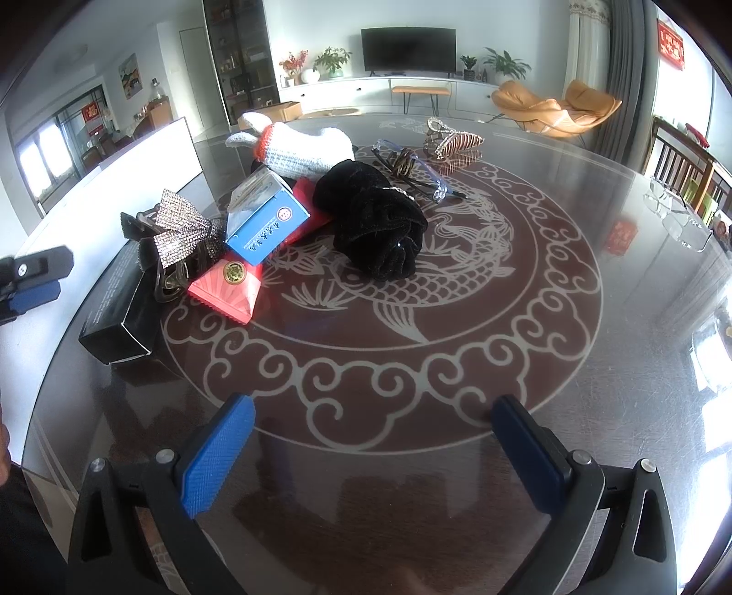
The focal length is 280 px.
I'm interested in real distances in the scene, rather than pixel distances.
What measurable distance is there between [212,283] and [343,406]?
0.104 meters

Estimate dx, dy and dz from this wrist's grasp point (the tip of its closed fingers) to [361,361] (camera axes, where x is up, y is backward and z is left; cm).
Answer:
(1.4, -0.4, 0.5)

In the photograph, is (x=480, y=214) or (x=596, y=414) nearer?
(x=596, y=414)

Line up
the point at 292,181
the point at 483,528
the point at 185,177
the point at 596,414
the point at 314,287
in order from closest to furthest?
1. the point at 483,528
2. the point at 596,414
3. the point at 314,287
4. the point at 292,181
5. the point at 185,177

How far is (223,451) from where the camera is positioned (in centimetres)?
7.8

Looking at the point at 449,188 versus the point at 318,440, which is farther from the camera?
the point at 449,188

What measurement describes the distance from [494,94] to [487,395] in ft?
6.999

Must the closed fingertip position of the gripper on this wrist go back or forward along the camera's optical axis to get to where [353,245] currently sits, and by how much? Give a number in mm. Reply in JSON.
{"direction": "forward", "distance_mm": 26}

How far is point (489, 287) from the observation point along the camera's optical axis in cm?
15.6

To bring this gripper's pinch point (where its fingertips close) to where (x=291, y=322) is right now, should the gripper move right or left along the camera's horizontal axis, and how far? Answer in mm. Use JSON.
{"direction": "left", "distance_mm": 44}

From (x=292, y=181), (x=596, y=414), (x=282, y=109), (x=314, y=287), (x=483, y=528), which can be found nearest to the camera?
(x=483, y=528)

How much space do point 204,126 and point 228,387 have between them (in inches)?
176.93

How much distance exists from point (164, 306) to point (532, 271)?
0.261m

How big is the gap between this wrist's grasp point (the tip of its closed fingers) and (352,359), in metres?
0.019

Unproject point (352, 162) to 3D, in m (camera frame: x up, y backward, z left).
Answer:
(0.107, -0.177, 0.013)

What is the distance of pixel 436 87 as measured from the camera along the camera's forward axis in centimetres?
185.0

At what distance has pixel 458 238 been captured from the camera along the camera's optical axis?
0.605 ft

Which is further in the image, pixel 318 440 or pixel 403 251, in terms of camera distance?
pixel 403 251

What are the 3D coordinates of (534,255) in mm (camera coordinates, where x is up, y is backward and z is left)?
(42, -171, -115)

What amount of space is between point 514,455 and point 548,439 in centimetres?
1.6

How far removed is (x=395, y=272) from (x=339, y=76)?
119.23 inches

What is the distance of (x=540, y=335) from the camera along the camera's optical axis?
13.3cm

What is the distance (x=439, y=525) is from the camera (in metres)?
0.085

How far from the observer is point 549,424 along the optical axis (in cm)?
10.4

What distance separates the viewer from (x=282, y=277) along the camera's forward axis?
17.3cm

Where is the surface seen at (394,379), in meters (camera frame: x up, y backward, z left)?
(-0.029, -0.127, -0.011)

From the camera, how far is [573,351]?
125 millimetres
